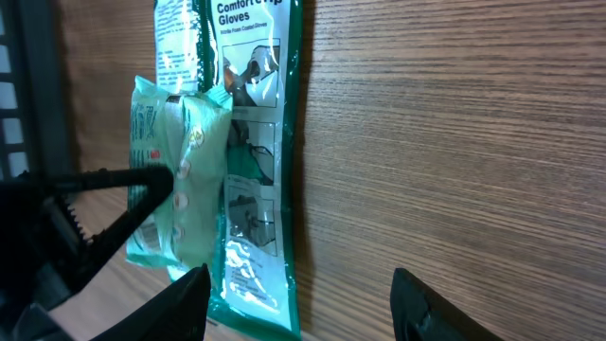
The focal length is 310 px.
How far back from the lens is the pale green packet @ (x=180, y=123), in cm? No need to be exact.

19 cm

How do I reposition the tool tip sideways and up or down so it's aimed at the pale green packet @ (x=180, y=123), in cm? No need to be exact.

8 cm left, then 2 cm up

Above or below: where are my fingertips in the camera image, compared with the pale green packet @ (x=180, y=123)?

below

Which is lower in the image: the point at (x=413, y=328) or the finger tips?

the point at (x=413, y=328)

